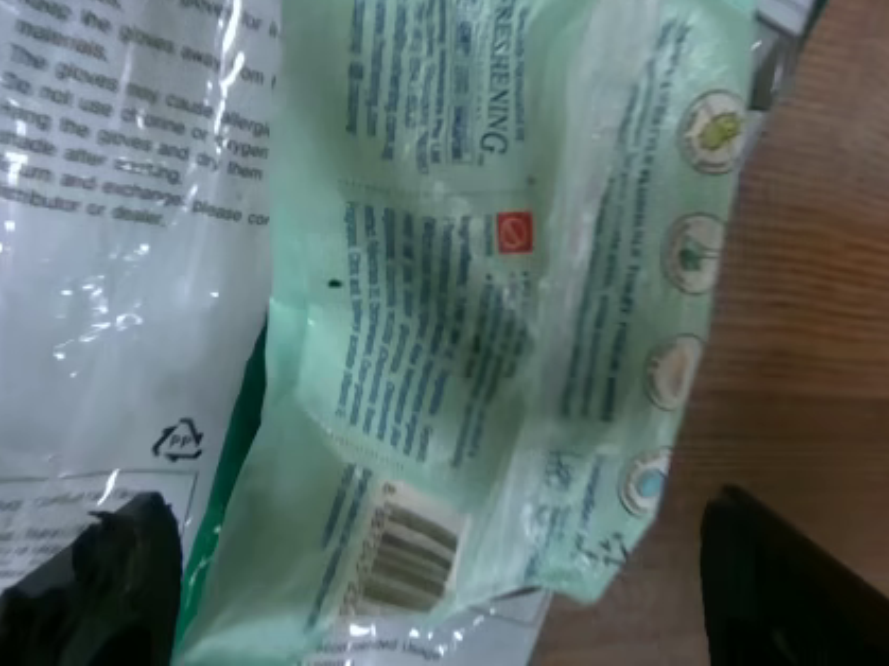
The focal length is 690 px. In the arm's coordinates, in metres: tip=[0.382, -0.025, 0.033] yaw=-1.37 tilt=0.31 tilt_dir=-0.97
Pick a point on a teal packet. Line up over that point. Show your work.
Teal packet: pixel (520, 68)
Going straight down, the gripper lands at: (435, 489)
Gap right in the image: about 0.012 m
Gap up in the image: about 0.060 m
Image right, in the arm's axes = (cos(yaw), sin(yaw)) = (cos(-1.37), sin(-1.37)) = (0.199, -0.980)
Image up, in the arm's axes = (-sin(yaw), cos(yaw)) = (0.980, 0.199)
Move = gap right * image right + gap up * image up = 0.012 * (0.199, -0.980) + 0.060 * (0.980, 0.199) = (0.061, 0.000) m
New position = tip + move = (0.382, -0.025) + (0.061, 0.000) = (0.443, -0.025) m
Length of the move = sqrt(0.061^2 + 0.000^2) = 0.061 m
Lined up before moving (within 0.02 m)? 0.061 >= 0.02, so no
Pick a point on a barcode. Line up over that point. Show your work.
Barcode: pixel (410, 548)
Going straight down, the gripper lands at: (435, 489)
Gap right in the image: about -0.004 m
Gap up in the image: about -0.009 m
Image right, in the arm's axes = (cos(yaw), sin(yaw)) = (cos(-1.37), sin(-1.37)) = (0.199, -0.980)
Image up, in the arm's axes = (-sin(yaw), cos(yaw)) = (0.980, 0.199)
Move = gap right * image right + gap up * image up = -0.004 * (0.199, -0.980) + (-0.009) * (0.980, 0.199) = (-0.010, 0.002) m
New position = tip + move = (0.382, -0.025) + (-0.010, 0.002) = (0.372, -0.023) m
Length of the move = sqrt((-0.010)^2 + 0.002^2) = 0.010 m
Lined up before moving (within 0.02 m)? 0.010 < 0.02, so yes
